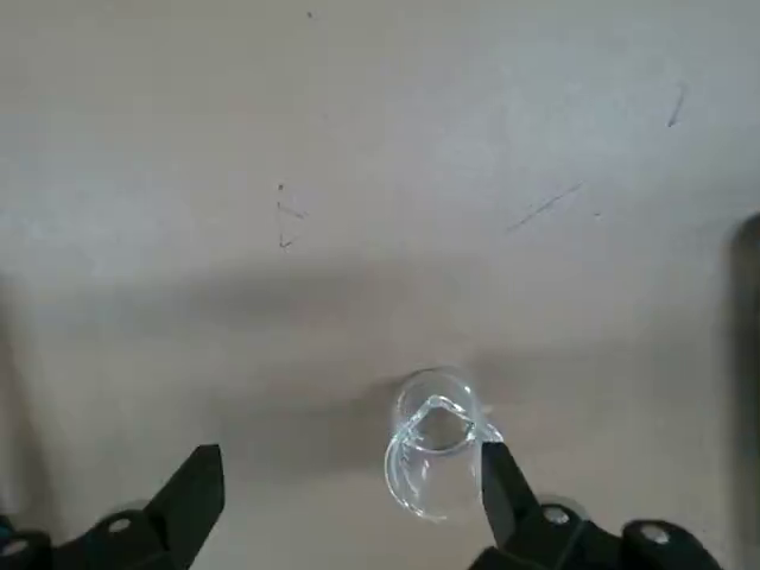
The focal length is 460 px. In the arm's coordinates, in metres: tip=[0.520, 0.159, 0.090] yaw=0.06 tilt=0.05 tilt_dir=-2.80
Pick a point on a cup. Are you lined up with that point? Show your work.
Cup: pixel (432, 457)
Spot straight below the gripper: (373, 371)
Error right in the picture ≈ 0.031 m
Error up in the picture ≈ -0.048 m
Picture right, in the arm's axes = (cos(yaw), sin(yaw)) = (cos(0.06), sin(0.06)) = (0.998, 0.060)
Picture up, in the arm's axes = (-sin(yaw), cos(yaw)) = (-0.060, 0.998)
Move = error right * picture right + error up * picture up = 0.031 * (0.998, 0.060) + (-0.048) * (-0.060, 0.998) = (0.034, -0.046) m
Goal = tip + move = (0.520, 0.159) + (0.034, -0.046) = (0.554, 0.113) m
Distance to move = sqrt(0.034^2 + (-0.046)^2) = 0.057 m
Lined up (within 0.02 m)? 0.057 >= 0.02, so no
